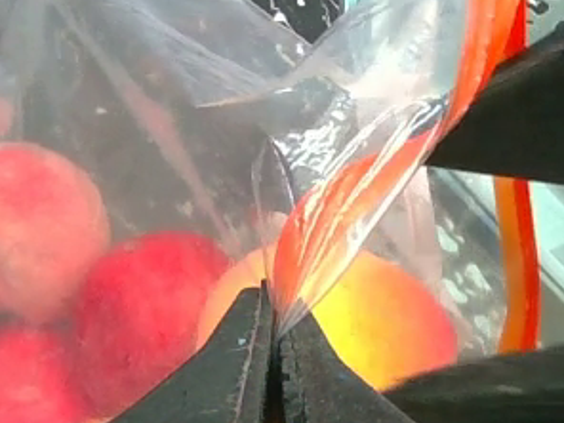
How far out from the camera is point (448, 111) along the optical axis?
159 millimetres

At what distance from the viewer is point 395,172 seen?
0.480 ft

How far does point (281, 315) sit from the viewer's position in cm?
13.0

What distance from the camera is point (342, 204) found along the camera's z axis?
142 millimetres

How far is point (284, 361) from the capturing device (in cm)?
11.0

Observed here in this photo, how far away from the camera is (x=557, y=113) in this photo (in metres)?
0.188

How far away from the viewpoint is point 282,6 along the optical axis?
48.2 cm

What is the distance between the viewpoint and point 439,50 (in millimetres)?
159
